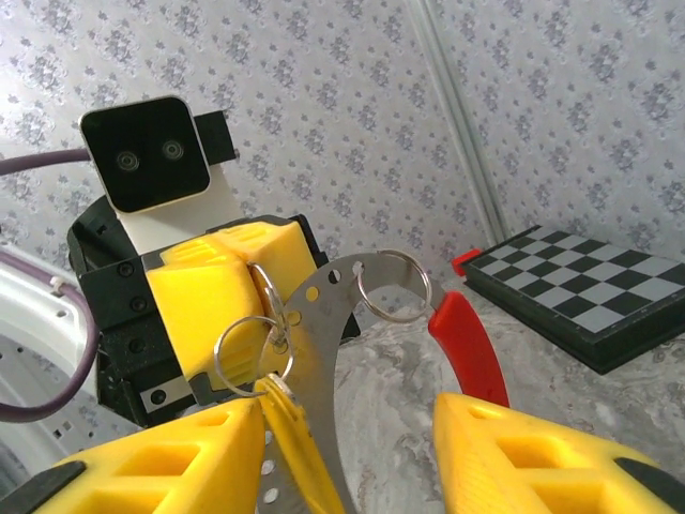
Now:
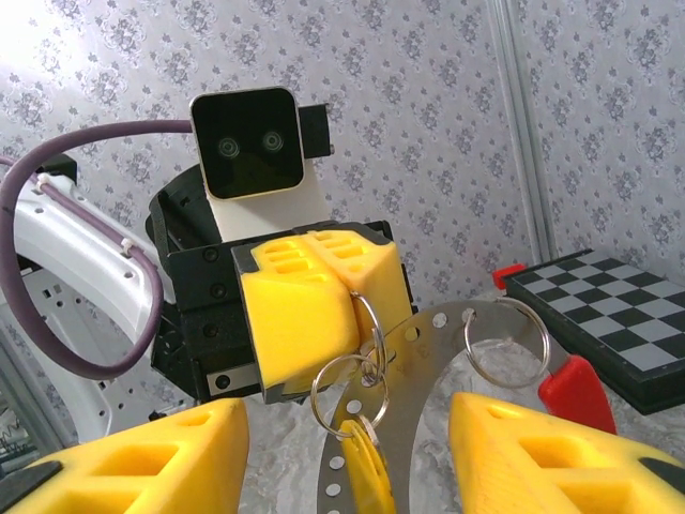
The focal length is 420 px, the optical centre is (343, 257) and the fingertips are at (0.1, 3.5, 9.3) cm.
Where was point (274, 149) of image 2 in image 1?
[175, 157]
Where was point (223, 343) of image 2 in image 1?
[151, 356]
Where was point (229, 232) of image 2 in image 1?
[143, 245]
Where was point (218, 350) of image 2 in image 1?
[148, 365]
